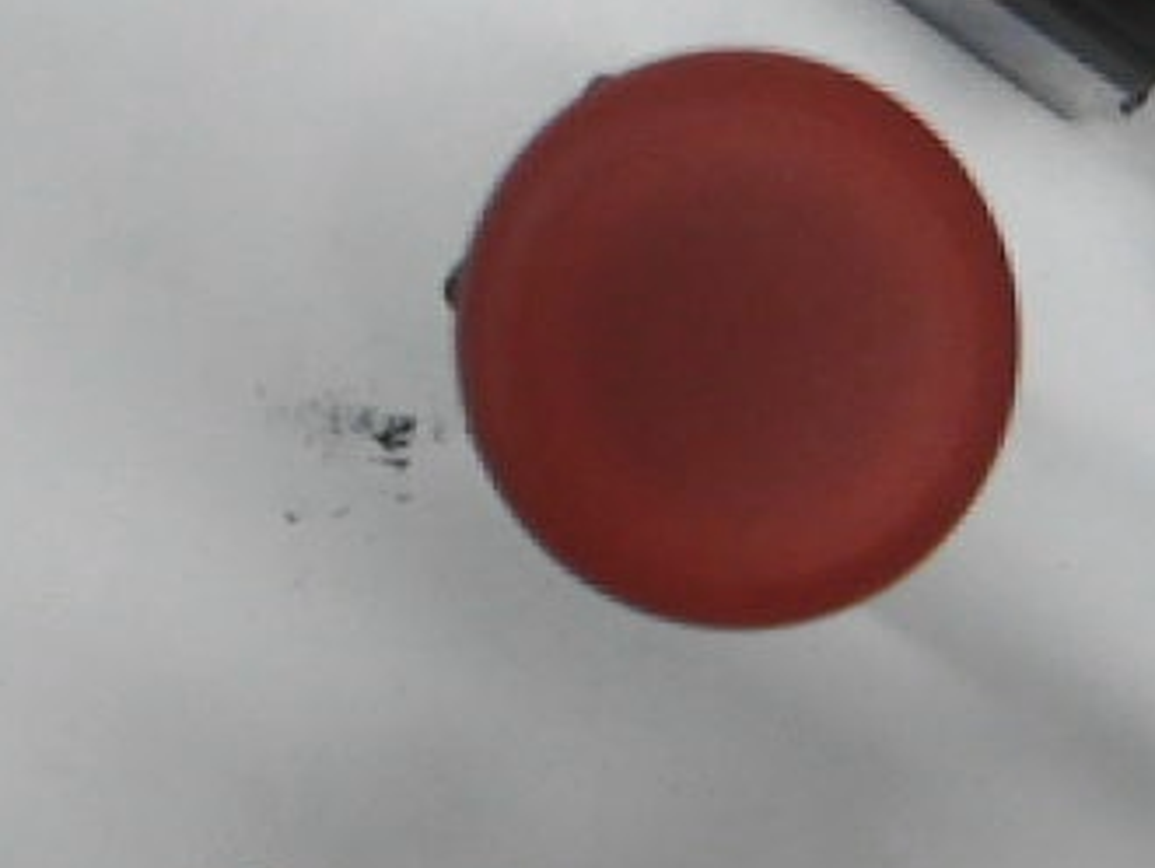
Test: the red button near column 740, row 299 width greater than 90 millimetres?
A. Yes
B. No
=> B. No
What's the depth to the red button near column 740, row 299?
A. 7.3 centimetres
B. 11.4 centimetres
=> B. 11.4 centimetres
